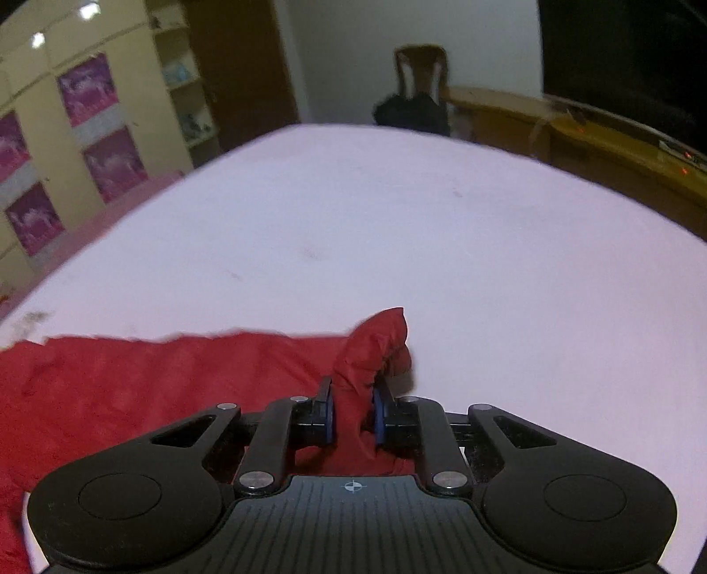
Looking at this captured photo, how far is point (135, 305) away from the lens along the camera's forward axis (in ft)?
0.938

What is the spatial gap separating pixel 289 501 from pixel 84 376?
0.279 meters

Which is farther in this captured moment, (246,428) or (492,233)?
(492,233)

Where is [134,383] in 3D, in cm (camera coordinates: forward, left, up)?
(20.5, 16.6, -5.6)

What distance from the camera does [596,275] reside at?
202mm

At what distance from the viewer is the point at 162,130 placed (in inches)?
66.44

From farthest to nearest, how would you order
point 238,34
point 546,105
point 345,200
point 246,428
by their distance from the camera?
1. point 238,34
2. point 546,105
3. point 345,200
4. point 246,428

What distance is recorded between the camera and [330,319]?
21.7cm

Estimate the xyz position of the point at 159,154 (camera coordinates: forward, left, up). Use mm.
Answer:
(1765, 1310, 1034)

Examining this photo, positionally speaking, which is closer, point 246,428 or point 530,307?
point 246,428

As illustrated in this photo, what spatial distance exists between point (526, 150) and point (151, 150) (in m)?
2.165

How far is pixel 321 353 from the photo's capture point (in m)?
0.195

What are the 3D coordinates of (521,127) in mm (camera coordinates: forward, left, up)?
(987, -621, 673)

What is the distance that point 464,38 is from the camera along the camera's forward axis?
1173mm

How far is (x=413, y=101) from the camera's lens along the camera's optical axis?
60.66 inches

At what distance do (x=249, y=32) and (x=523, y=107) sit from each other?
7.635ft

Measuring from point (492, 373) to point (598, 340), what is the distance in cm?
8.0

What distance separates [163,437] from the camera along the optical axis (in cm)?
7.0

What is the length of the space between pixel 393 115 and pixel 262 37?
1.647 meters

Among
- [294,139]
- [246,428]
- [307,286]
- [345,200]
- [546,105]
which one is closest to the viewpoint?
[246,428]

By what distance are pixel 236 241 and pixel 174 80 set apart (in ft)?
8.169

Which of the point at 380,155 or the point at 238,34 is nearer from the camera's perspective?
the point at 380,155

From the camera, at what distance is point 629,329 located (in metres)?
0.166
